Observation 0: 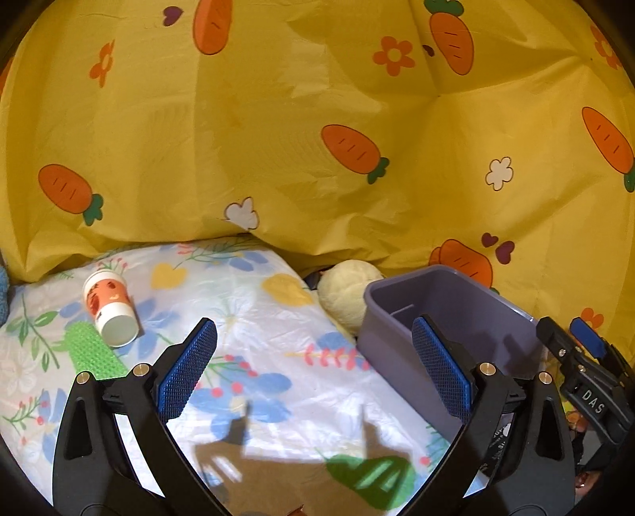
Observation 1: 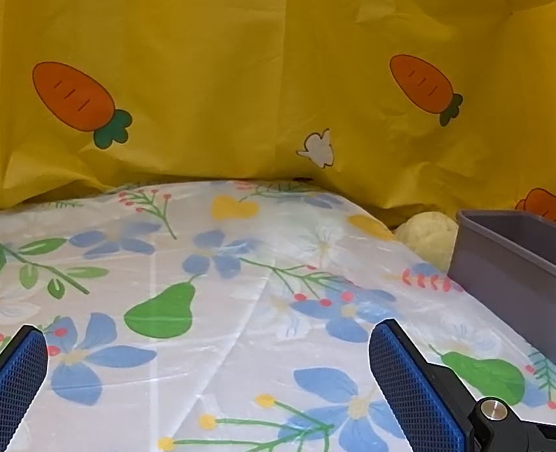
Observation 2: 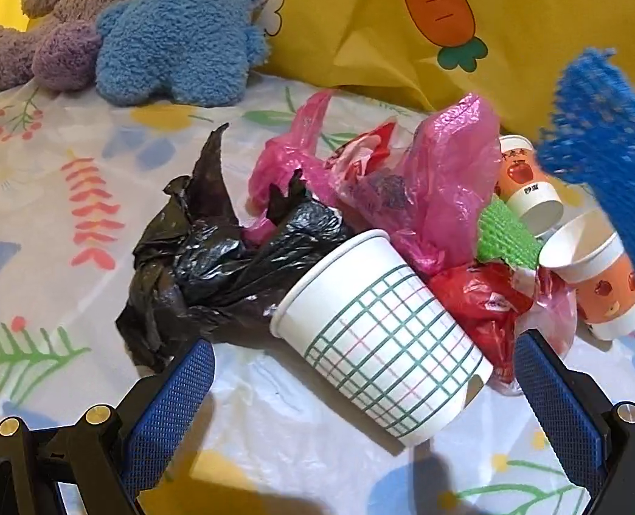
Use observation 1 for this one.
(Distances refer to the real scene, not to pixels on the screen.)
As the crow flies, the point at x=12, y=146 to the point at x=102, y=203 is 15 cm.
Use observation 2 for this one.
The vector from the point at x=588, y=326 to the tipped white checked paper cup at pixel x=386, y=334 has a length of 19 cm.
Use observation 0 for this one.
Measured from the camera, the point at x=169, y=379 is 6 cm away.
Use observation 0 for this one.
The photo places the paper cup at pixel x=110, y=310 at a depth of 19 cm.
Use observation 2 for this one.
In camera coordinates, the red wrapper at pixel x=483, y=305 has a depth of 17 cm.
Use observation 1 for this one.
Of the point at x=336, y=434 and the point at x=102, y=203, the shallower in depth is the point at x=336, y=434.
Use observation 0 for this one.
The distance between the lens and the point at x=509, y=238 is 35 cm.
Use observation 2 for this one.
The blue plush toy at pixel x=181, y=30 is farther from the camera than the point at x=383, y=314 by 16 cm.
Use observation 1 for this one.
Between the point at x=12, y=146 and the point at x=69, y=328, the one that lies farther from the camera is the point at x=12, y=146.
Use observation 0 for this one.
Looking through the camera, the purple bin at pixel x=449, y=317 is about 37 cm away.
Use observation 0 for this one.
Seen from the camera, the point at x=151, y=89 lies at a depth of 20 cm.
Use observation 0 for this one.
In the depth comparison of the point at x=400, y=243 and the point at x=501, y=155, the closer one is the point at x=501, y=155.
